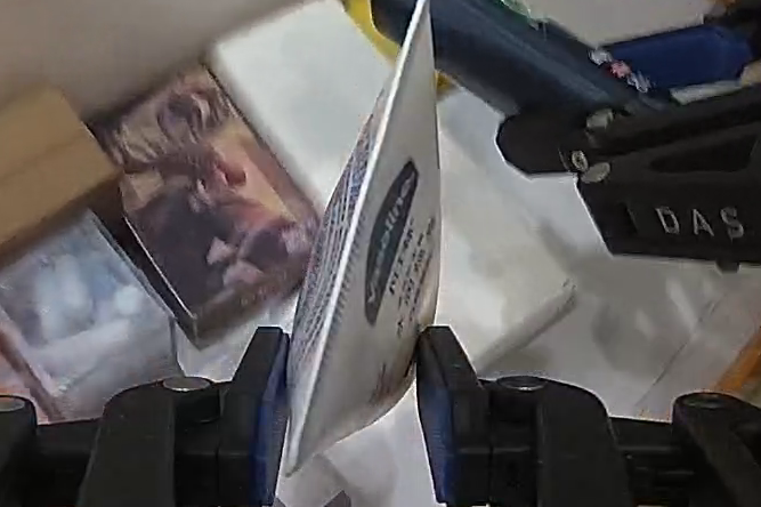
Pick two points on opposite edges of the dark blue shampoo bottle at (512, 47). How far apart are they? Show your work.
True size ≈ 2.7 cm
Endpoints: (480, 98), (532, 17)
Apparent size = sqrt((532 - 480)^2 + (98 - 17)^2) = 96 px
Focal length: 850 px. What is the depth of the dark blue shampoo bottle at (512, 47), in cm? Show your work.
Depth = focal length * true size / apparent size = 850 * 2.7 / 96 = 23.9 cm
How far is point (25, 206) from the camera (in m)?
0.23
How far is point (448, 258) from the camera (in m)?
0.28
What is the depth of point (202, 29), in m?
0.30
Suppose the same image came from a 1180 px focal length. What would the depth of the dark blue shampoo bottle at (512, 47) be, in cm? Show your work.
Depth = focal length * true size / apparent size = 1180 * 2.7 / 96 = 33.2 cm
